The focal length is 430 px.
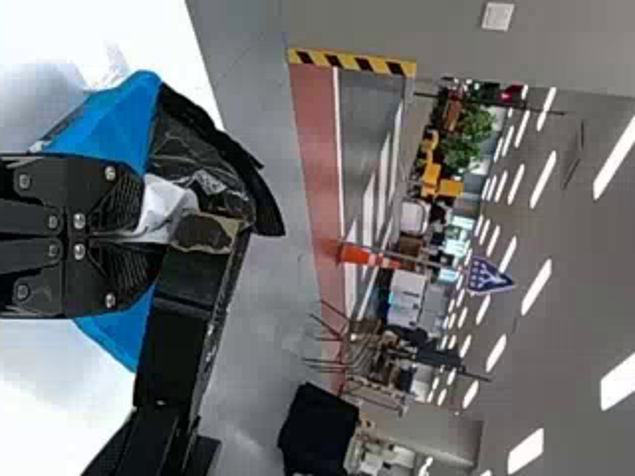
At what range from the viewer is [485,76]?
2352mm

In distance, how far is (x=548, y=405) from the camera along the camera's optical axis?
472.6cm

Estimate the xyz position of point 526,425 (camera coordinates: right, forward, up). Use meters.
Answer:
(2.497, 5.221, -2.246)

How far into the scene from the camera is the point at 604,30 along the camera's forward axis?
6.602 ft

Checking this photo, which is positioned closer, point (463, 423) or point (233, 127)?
point (233, 127)

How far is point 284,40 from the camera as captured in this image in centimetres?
258.1

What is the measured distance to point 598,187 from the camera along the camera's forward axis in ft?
15.44

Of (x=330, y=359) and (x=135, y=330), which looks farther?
(x=330, y=359)

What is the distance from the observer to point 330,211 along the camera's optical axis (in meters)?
4.52

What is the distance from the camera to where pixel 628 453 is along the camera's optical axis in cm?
317.7

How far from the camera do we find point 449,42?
7.465 ft

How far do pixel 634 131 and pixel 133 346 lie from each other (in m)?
5.00

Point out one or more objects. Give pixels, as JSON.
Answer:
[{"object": "crumpled packet", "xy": [201, 165]}]

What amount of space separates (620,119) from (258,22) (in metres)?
4.23

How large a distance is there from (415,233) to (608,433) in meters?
6.64

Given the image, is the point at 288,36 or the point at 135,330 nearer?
the point at 135,330

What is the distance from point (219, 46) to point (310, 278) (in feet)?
9.11

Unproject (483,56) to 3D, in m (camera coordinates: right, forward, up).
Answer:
(0.867, 2.277, 0.955)
